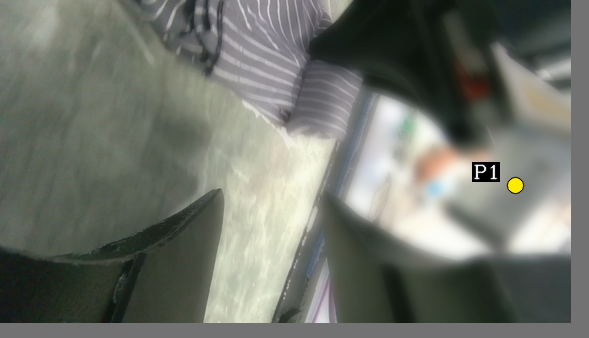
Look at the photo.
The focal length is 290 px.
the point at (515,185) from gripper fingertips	99 mm
